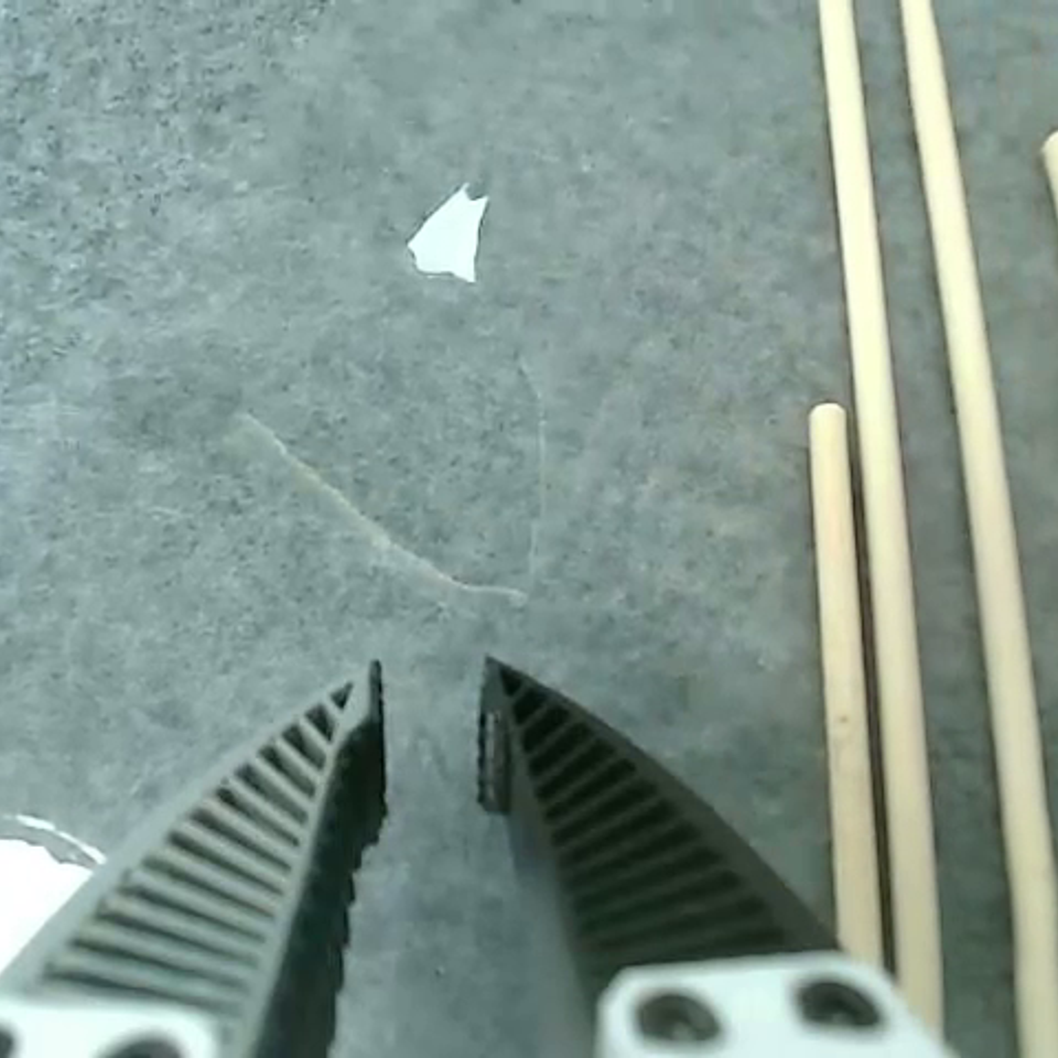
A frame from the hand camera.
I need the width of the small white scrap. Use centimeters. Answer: 1.1 cm.
